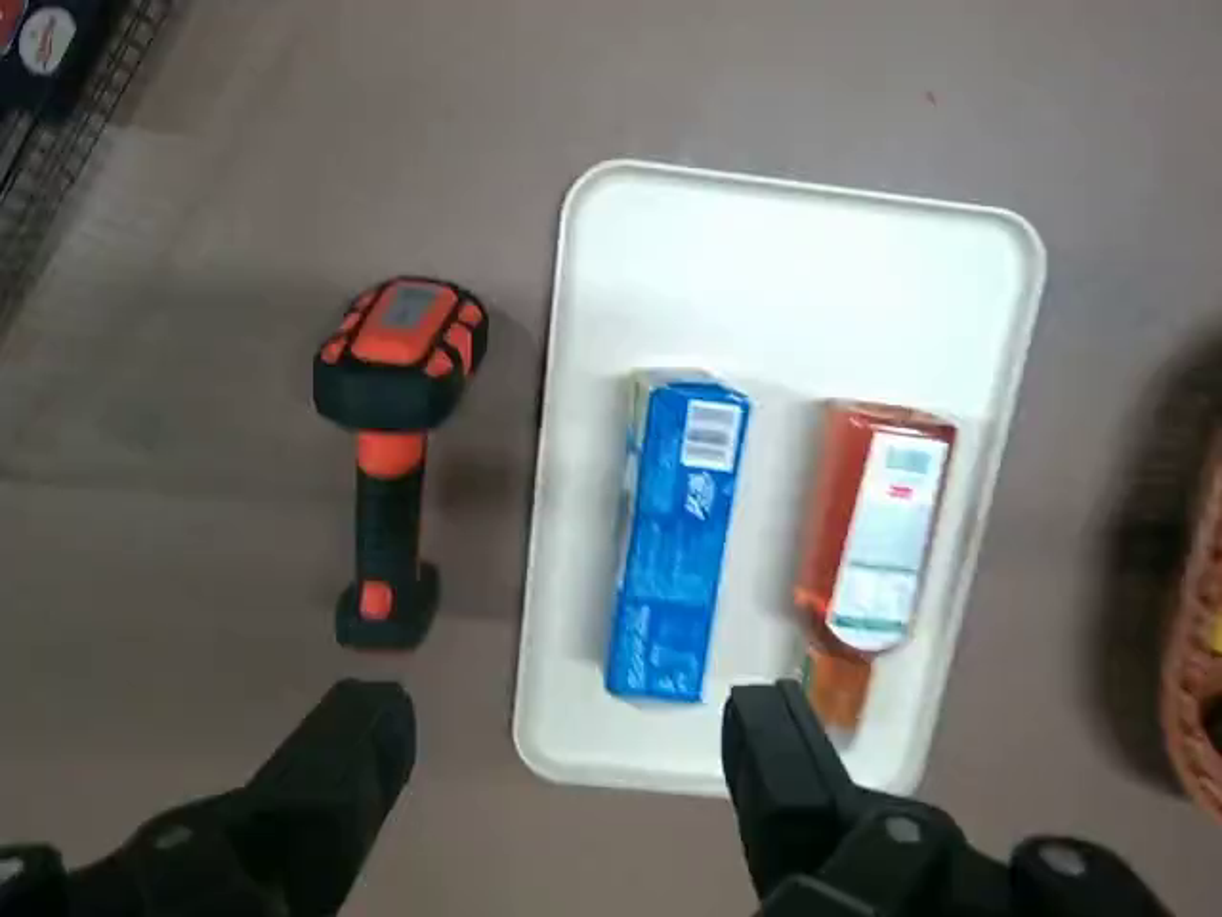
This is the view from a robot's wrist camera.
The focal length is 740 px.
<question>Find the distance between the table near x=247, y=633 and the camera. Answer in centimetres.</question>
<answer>approx. 46.2 cm</answer>
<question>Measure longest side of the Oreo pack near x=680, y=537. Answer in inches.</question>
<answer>approx. 7.1 in</answer>
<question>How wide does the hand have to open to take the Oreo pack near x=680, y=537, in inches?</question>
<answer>approx. 2.1 in</answer>
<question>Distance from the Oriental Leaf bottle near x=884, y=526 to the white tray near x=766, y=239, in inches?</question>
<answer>approx. 6.6 in</answer>
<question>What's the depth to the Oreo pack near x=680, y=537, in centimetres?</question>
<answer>approx. 38.8 cm</answer>
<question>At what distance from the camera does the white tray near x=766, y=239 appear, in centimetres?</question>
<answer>approx. 40.5 cm</answer>
